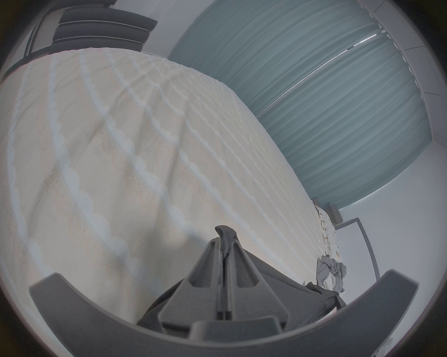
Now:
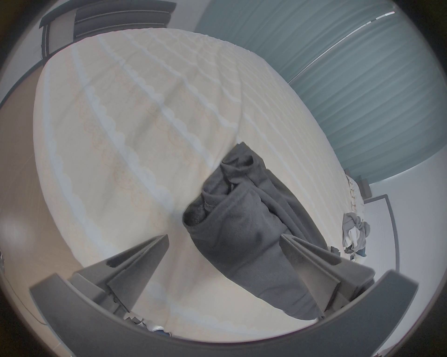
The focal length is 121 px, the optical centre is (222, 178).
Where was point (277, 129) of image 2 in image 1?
[233, 210]
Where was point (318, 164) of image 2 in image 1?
[289, 223]
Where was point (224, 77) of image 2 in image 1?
[153, 130]
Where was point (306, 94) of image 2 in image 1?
[274, 128]
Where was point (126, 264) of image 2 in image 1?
on the gripper
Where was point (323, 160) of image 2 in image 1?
[294, 210]
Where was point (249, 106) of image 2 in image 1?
[186, 184]
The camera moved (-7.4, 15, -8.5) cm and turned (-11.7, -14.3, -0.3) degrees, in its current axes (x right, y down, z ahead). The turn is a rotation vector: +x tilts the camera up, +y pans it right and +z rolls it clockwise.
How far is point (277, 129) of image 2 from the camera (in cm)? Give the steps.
In image 1: (233, 210)
Lens distortion: too large to triangulate
Depth ≈ 30.3 cm
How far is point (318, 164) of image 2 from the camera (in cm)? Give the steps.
In image 1: (289, 223)
Lens distortion: too large to triangulate
Depth ≈ 43.0 cm
